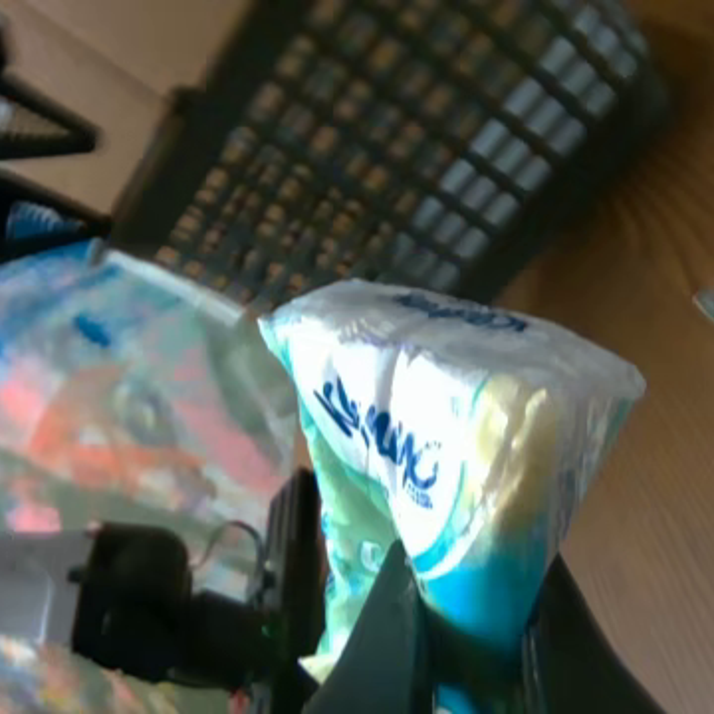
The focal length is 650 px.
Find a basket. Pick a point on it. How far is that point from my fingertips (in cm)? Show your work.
Where the fingertips would meet: pixel (453, 590), depth ≈ 9.5 cm
Basket: pixel (395, 139), depth ≈ 44.6 cm
Ahead = object depth − fingertip depth = 44.6 − 9.5 = 35.1 cm
Right of the fingertips ≈ -4.1 cm
Down from the fingertips ≈ -18.3 cm
Distance = √(ahead² + right² + down²) = √(35.1² + (-4.1)² + (-18.3)²) = 39.8 cm
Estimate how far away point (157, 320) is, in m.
0.964
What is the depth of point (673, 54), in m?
0.516
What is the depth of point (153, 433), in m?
1.057
